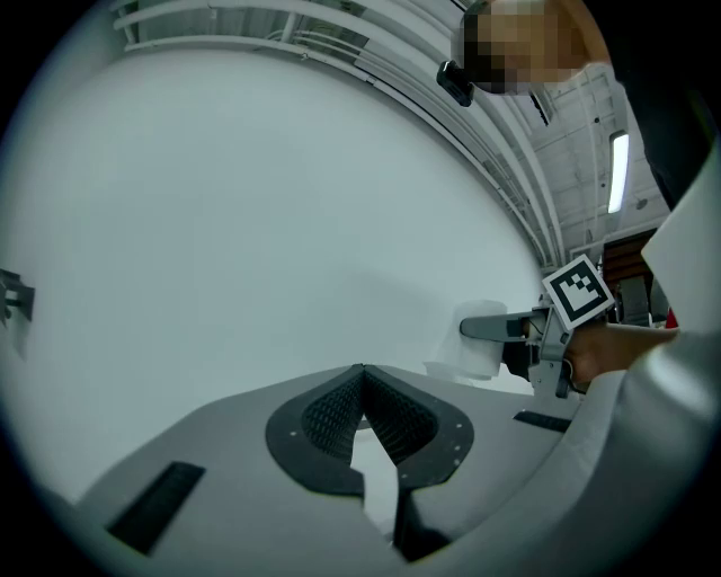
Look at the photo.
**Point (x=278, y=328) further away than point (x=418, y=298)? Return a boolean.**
false

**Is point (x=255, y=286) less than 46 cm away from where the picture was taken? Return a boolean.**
true

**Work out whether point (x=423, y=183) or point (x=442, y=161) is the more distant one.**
point (x=442, y=161)

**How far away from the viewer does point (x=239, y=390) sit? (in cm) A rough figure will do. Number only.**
26

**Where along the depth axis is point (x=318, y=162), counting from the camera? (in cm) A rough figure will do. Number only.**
43

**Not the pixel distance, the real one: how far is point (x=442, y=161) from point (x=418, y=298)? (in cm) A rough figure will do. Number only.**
92

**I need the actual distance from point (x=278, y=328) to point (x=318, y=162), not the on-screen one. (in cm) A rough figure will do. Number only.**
47

